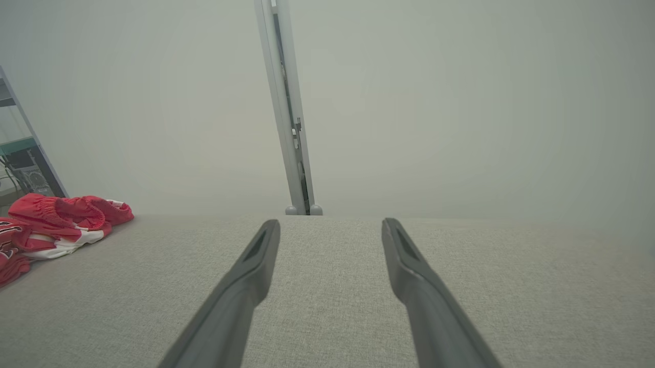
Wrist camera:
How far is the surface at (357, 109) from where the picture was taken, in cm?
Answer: It's about 61.5cm away.
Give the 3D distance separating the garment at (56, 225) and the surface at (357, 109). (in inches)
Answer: About 24.0in apart.
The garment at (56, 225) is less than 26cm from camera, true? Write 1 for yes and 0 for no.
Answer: 0
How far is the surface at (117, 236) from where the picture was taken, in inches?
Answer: Somewhere near 17.3in.
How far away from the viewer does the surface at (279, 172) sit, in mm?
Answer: The camera is 722mm from the surface at (279, 172).
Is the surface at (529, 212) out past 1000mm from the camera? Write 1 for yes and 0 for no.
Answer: 0
